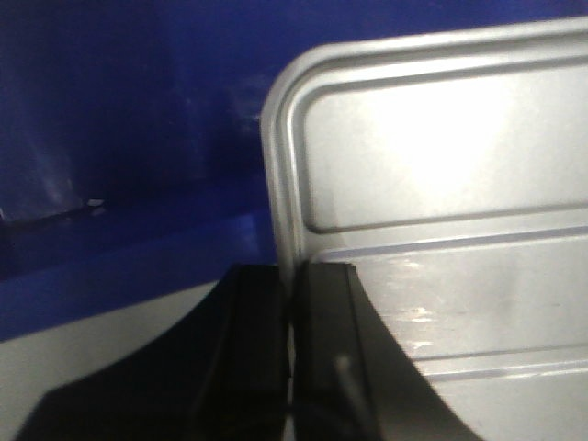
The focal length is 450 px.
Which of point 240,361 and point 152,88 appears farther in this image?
point 152,88

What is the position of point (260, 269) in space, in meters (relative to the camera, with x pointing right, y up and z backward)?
(-0.005, -0.017, -0.108)

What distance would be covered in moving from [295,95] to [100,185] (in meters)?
0.22

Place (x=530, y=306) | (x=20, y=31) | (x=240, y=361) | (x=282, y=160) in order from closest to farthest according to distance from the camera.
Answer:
(x=240, y=361) < (x=282, y=160) < (x=530, y=306) < (x=20, y=31)

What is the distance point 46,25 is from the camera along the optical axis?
273mm

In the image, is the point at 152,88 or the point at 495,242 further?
the point at 152,88

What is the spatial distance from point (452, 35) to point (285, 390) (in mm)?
84

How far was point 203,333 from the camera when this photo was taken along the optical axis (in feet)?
0.26

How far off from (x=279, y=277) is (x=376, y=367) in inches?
1.52

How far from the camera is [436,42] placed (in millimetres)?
105

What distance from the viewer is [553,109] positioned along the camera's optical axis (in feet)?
0.37

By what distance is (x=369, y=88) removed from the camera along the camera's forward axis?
0.11m

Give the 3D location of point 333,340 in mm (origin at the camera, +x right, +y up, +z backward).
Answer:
(9, -25, -80)

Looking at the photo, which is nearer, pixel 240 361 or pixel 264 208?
pixel 240 361

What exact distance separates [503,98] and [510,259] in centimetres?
4.8

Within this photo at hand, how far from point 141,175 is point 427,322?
212 mm

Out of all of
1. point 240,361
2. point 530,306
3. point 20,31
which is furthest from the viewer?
point 20,31

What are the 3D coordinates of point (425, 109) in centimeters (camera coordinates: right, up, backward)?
(3.5, 2.2, -11.2)

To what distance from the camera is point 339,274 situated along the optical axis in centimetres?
10.3

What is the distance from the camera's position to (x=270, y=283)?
0.335ft

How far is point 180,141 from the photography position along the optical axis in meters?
0.29

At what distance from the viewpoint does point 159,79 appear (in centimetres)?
28.8

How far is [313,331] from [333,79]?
0.191ft
